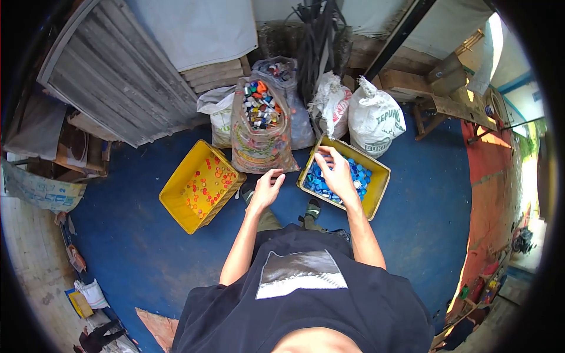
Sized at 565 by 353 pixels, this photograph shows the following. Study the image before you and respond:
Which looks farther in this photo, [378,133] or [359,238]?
[378,133]

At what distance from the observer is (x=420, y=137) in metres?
1.414

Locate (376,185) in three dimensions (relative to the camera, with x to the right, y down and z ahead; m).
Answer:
(0.807, 0.064, 1.306)

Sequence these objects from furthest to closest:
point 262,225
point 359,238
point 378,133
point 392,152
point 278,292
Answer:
point 392,152, point 378,133, point 262,225, point 359,238, point 278,292

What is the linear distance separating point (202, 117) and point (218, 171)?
0.511 metres

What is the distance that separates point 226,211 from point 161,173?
852 millimetres

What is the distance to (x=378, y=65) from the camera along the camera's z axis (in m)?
0.949

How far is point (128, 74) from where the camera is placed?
65.0cm

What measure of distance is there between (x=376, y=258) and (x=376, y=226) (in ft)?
4.124

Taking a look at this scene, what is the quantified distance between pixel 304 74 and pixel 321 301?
0.870 metres

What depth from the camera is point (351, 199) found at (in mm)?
407

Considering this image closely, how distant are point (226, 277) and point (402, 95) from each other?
2051 millimetres

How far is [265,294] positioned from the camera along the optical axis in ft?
0.803

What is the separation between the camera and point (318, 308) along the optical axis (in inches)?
7.43

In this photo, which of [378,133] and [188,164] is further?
[188,164]

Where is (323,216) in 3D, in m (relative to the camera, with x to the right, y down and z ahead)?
(0.385, 0.324, 1.429)

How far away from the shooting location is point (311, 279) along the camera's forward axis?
25.8 cm

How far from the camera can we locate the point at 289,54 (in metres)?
1.025

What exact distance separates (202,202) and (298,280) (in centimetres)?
145.5

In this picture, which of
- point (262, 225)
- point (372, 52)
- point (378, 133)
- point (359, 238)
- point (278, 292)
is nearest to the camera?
point (278, 292)

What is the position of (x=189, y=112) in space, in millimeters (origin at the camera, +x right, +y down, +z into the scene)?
(-722, -538, 1303)

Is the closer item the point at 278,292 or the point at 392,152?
the point at 278,292

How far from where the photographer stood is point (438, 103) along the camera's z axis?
93.3 cm
